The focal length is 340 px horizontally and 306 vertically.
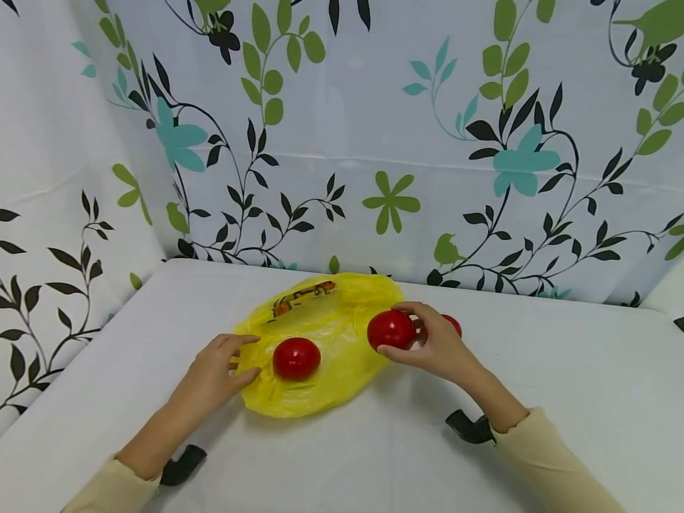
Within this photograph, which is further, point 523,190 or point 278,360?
point 523,190

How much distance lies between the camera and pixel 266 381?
1.597 feet

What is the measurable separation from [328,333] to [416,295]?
0.252m

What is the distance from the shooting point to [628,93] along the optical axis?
0.464 metres

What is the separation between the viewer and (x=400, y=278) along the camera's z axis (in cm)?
70.7

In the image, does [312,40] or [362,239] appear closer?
[312,40]

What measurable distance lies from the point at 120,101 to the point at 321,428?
0.631 m

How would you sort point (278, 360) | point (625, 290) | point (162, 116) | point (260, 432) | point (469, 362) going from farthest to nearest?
point (625, 290)
point (162, 116)
point (278, 360)
point (260, 432)
point (469, 362)

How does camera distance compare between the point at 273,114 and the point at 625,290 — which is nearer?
the point at 273,114

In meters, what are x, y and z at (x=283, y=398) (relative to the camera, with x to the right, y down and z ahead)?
(-0.079, 0.215, 0.470)

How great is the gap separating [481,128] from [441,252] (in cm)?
25.8

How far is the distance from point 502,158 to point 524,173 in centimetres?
5.0

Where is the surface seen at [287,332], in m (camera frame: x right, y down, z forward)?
(-0.089, 0.139, 0.572)

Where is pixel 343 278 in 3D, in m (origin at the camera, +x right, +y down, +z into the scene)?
(0.003, 0.041, 0.582)

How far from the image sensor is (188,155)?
0.582m

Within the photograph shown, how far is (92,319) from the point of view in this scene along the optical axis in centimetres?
55.6

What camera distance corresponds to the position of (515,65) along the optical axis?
461 millimetres

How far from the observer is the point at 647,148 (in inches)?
19.84

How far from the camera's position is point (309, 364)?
19.53 inches

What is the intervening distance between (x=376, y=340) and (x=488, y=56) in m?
0.449

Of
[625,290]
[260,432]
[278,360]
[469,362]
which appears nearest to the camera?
[469,362]

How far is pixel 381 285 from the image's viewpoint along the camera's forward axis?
595 millimetres

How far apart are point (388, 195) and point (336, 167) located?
0.350 feet
